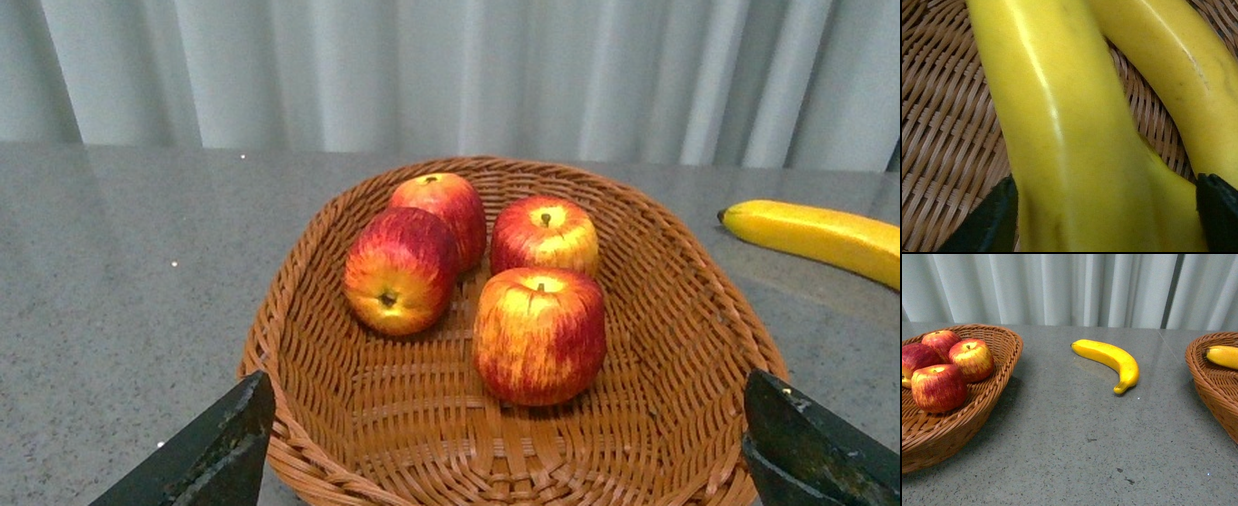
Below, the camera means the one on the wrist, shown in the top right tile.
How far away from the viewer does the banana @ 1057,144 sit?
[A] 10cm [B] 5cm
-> [A]
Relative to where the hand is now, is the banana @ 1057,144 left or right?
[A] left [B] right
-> [A]
